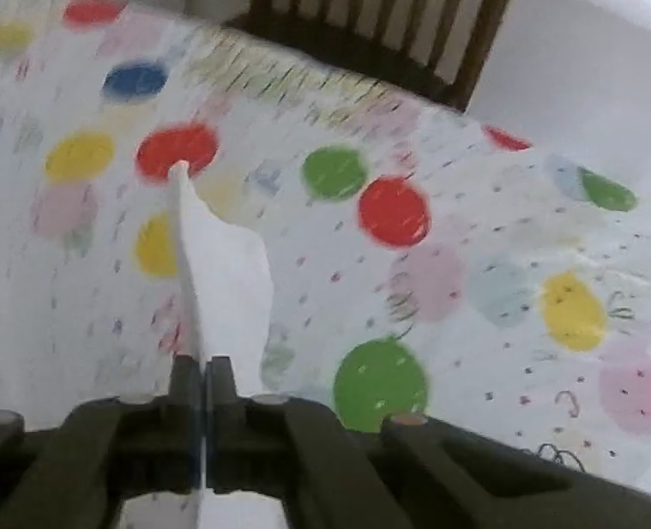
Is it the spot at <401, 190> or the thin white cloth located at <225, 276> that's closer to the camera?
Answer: thin white cloth located at <225, 276>
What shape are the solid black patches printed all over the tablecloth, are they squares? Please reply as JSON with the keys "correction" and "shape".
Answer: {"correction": "The large printed patches are not black; they come in colours such as red, green, yellow, blue and pink.", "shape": "round"}
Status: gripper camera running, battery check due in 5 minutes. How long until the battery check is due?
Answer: The battery check is due in 5 minutes.
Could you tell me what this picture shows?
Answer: A dark gripper holds a piece of thin white material over a white tablecloth printed with colourful spots, with a slatted wooden chair behind the table.
